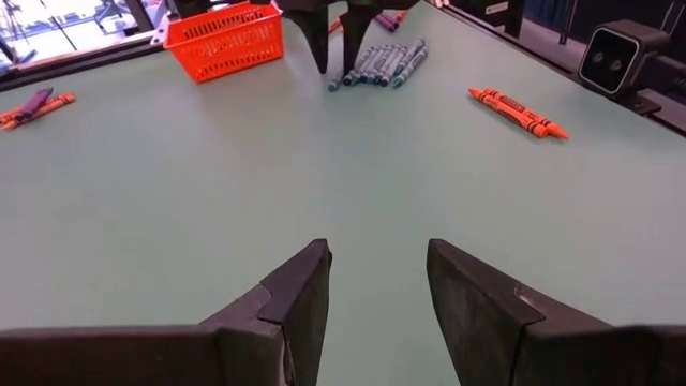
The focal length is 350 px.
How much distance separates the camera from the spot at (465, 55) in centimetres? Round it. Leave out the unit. 41
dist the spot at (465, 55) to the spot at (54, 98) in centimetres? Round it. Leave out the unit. 58
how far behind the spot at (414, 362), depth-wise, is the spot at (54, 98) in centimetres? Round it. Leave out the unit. 34
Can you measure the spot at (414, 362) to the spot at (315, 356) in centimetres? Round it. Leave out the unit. 10
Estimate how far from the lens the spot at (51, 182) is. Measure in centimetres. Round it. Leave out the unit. 34
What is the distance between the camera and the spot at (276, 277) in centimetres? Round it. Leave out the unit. 8
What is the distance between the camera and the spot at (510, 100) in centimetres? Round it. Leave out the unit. 31
